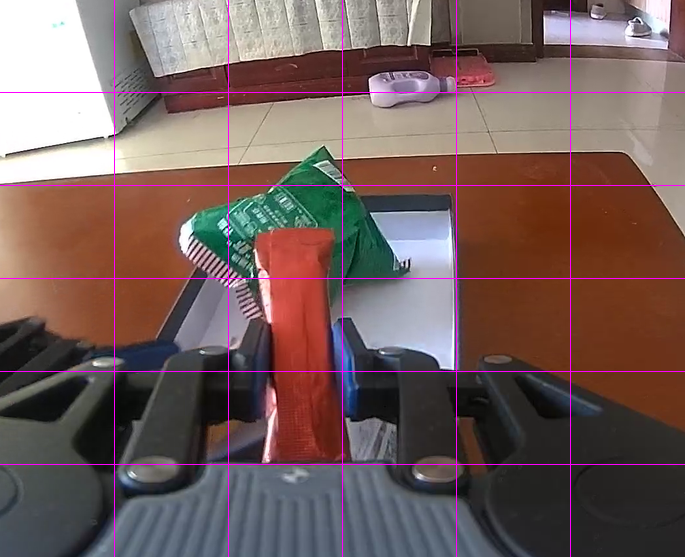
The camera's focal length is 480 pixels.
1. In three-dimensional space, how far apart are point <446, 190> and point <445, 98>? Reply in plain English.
Estimated: 1.44 meters.
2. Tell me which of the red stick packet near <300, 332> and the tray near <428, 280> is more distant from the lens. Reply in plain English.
The tray is deeper.
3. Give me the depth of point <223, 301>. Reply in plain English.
0.34 meters from the camera.
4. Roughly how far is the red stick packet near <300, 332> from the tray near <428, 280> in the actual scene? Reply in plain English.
Around 0.22 meters, point to point.
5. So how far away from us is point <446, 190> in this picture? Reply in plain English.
The depth is 0.43 meters.
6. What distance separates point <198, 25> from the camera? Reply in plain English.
About 1.68 meters.
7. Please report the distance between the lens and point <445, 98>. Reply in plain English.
Close to 1.71 meters.
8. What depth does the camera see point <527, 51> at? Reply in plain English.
Approximately 1.92 meters.
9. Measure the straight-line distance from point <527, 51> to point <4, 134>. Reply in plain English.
Just about 2.51 meters.
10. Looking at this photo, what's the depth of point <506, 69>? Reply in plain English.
1.91 meters, roughly.
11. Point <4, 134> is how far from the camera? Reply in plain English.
Roughly 1.82 meters.
